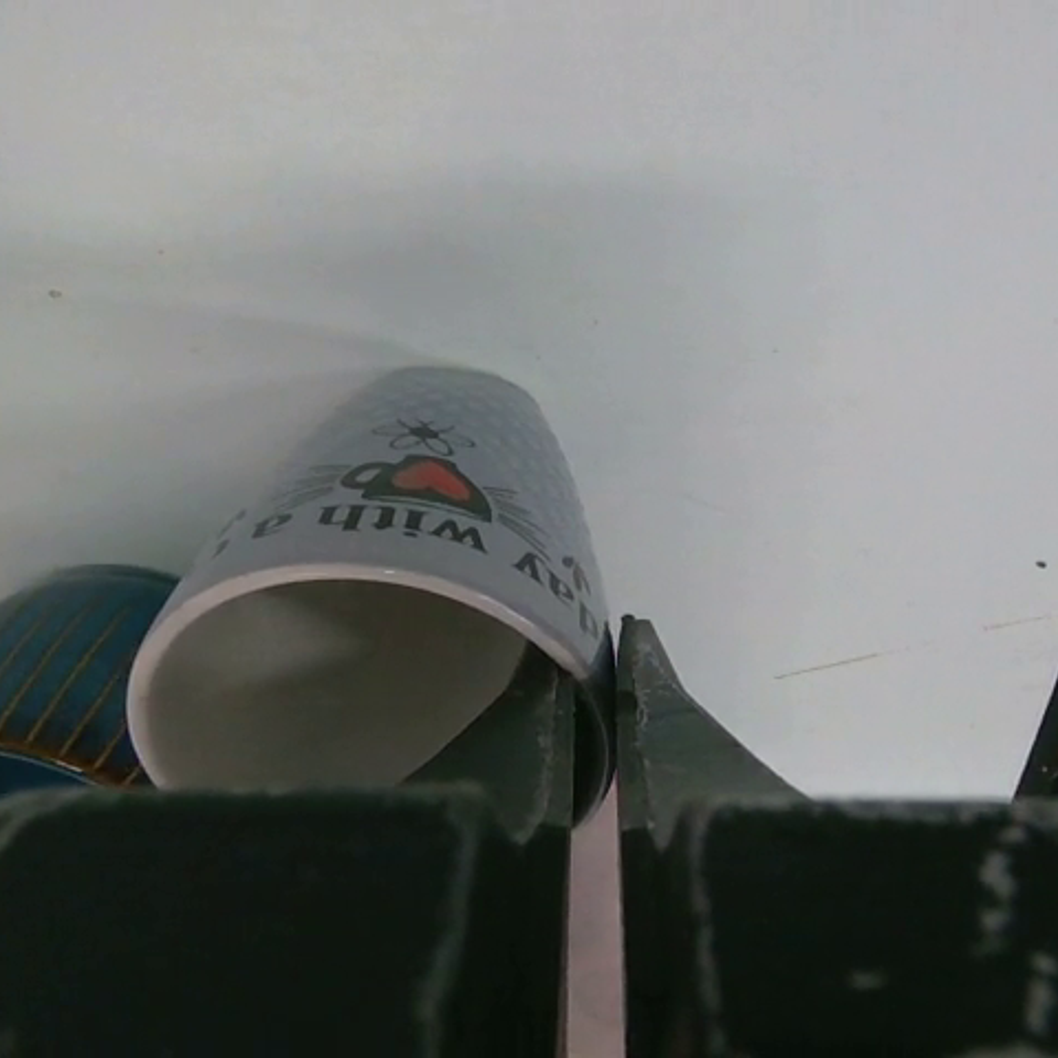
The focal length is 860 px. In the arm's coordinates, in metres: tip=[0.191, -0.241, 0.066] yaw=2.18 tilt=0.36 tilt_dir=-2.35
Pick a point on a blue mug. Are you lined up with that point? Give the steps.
Blue mug: at (16, 706)
Where the gripper would land: (621, 486)
Gap right in the picture ≈ -0.119 m
Gap up in the picture ≈ -0.025 m
Picture right, in the arm's axes = (cos(yaw), sin(yaw)) = (cos(2.18), sin(2.18)) = (-0.572, 0.820)
Picture up, in the arm's axes = (-sin(yaw), cos(yaw)) = (-0.820, -0.572)
Move = gap right * picture right + gap up * picture up = -0.119 * (-0.572, 0.820) + (-0.025) * (-0.820, -0.572) = (0.089, -0.083) m
New position = tip + move = (0.191, -0.241) + (0.089, -0.083) = (0.280, -0.324) m
Length of the move = sqrt(0.089^2 + (-0.083)^2) = 0.122 m
Lined up (within 0.02 m)? 0.122 >= 0.02, so no
